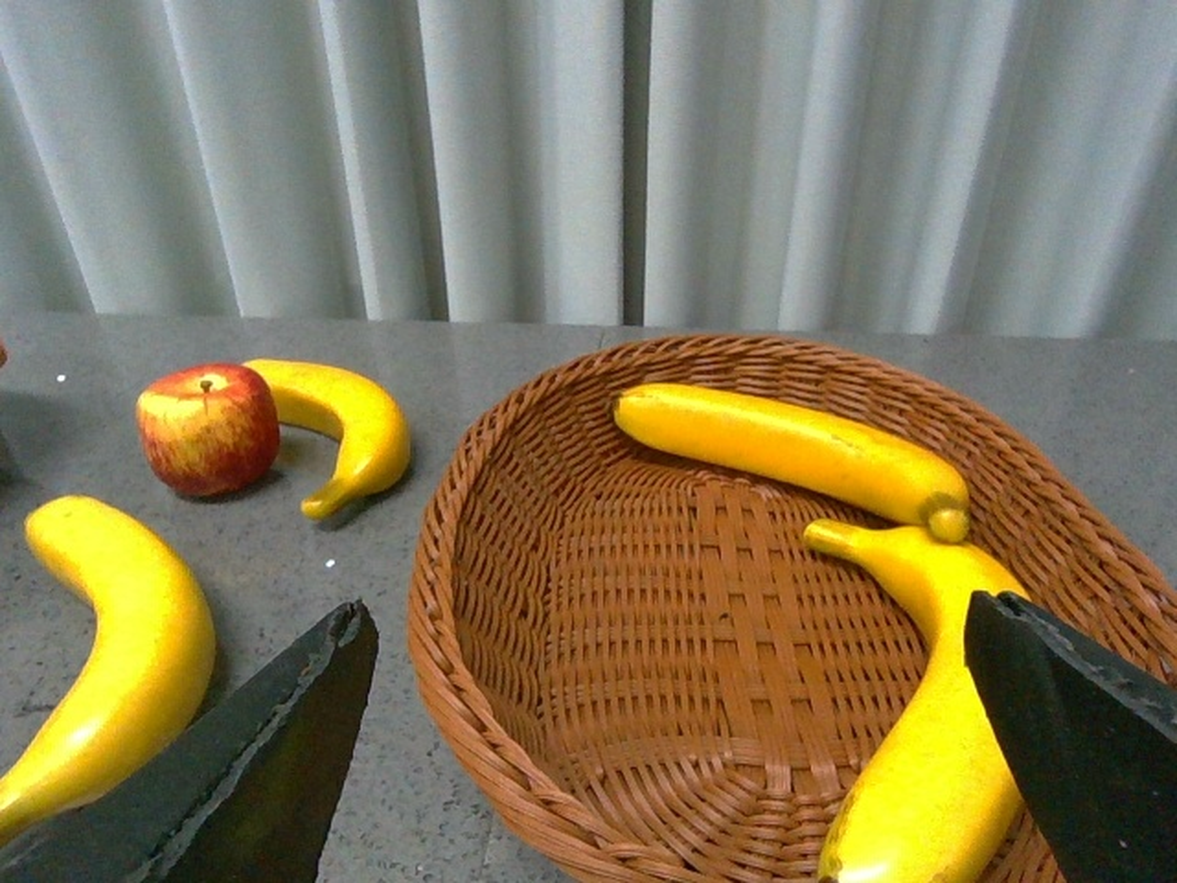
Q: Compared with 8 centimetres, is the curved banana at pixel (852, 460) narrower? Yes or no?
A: Yes
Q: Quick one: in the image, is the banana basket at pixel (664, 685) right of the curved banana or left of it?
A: left
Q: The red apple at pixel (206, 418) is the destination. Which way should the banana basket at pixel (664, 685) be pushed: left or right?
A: left
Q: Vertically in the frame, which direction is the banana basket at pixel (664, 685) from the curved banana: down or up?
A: down
